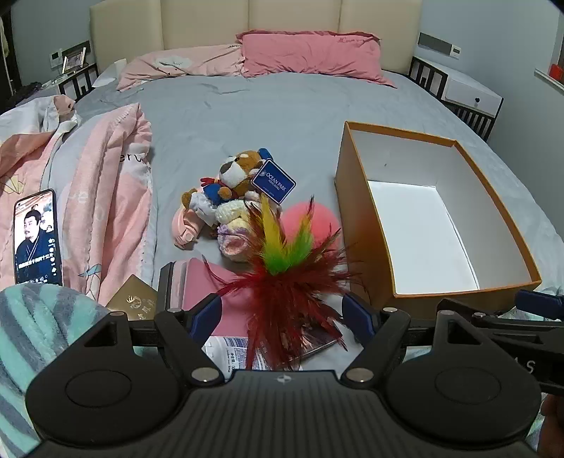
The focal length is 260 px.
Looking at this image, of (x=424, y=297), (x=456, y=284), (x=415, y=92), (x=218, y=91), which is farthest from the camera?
(x=415, y=92)

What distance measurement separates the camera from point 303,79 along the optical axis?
87.6cm

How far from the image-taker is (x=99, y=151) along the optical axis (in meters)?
0.29

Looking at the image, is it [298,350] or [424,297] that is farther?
[298,350]

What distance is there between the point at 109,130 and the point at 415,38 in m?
1.55

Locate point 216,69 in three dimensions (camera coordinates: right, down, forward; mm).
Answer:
(-274, -691, 915)

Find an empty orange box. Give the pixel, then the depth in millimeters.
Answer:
[356,197], 305 millimeters

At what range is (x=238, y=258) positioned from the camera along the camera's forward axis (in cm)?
29.2

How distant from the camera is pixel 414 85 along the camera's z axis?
1036mm

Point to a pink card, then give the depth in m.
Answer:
(208, 282), 0.232 m

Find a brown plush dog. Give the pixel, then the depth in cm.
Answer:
(240, 169), 31.1 cm

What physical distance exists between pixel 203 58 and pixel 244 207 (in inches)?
41.26

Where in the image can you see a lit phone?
[35, 240]

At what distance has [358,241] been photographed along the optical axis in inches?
11.35

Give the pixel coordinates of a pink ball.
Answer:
[296,220]

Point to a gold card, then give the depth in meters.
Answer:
[132,299], 0.231 meters

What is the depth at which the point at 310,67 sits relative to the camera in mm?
954

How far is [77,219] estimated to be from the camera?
0.24 meters

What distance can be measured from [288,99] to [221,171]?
530mm

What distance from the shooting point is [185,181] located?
0.44 meters

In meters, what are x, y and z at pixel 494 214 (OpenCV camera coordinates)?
(0.293, -0.029, 0.275)

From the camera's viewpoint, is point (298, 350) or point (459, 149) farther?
point (459, 149)

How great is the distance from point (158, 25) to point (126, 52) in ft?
0.79
